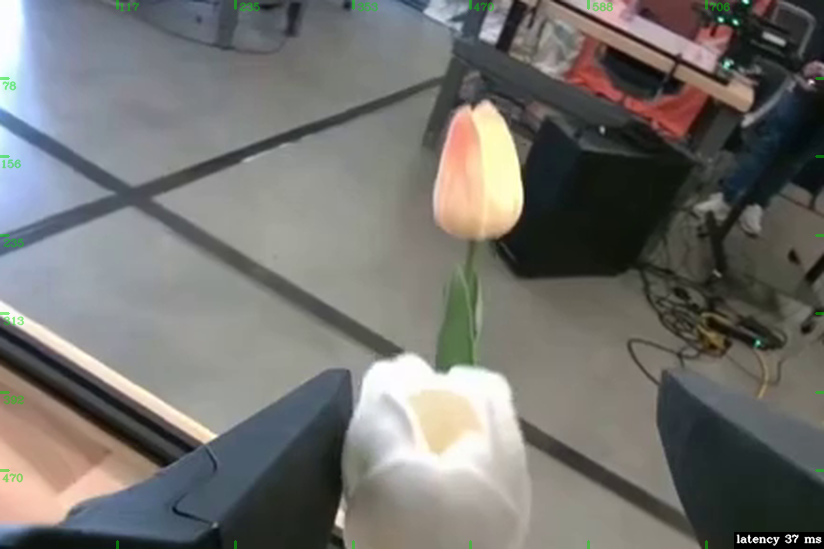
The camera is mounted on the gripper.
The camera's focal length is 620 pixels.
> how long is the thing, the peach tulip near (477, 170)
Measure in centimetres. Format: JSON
{"value_cm": 4.8}
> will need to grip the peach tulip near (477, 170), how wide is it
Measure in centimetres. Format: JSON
{"value_cm": 2.9}
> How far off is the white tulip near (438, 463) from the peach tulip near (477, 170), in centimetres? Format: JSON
{"value_cm": 13.9}
